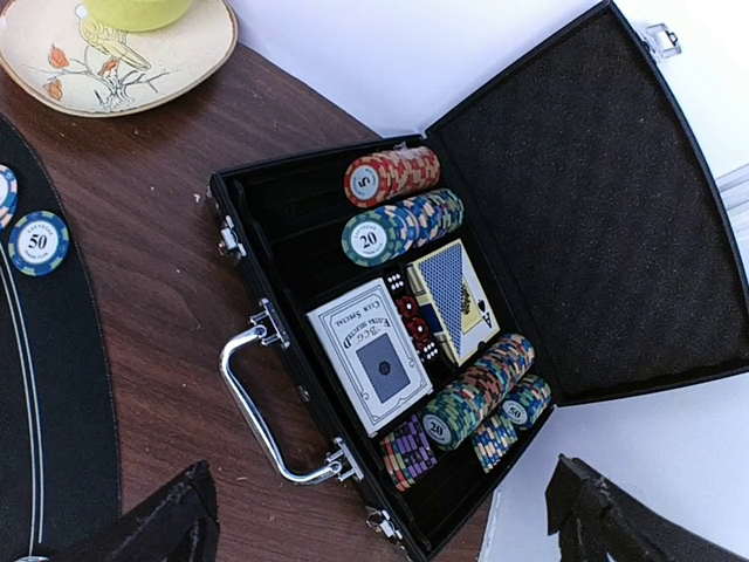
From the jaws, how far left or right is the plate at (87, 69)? About 21.6 centimeters to the left, I think.
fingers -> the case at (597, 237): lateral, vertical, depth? 17.2 centimeters to the right, 0.2 centimeters up and 21.3 centimeters forward in the gripper frame.
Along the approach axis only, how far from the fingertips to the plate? About 18.6 centimeters.
